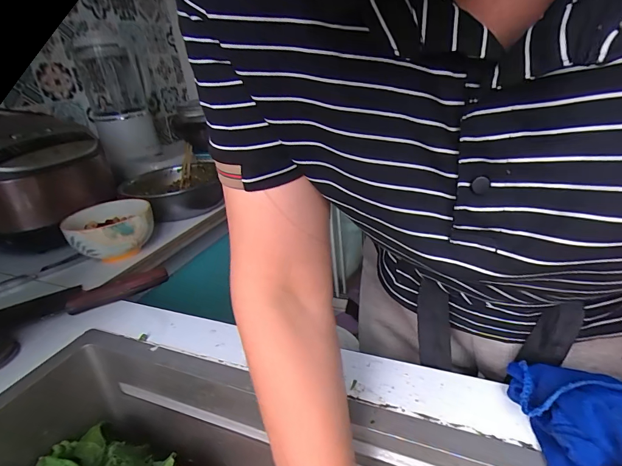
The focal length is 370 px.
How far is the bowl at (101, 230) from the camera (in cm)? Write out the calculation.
Edges: (67, 242), (153, 213)
True size ~ 15.8 cm
Apparent size = sqrt((153 - 67)**2 + (242 - 213)**2) = 91 px
Depth = focal length * true size / apparent size = 370 * 15.8 / 91 = 64.2 cm
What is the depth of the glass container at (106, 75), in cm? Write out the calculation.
Edges: (98, 43), (119, 115)
True size ~ 20.2 cm
Apparent size = sqrt((119 - 98)**2 + (115 - 43)**2) = 75 px
Depth = focal length * true size / apparent size = 370 * 20.2 / 75 = 99.7 cm
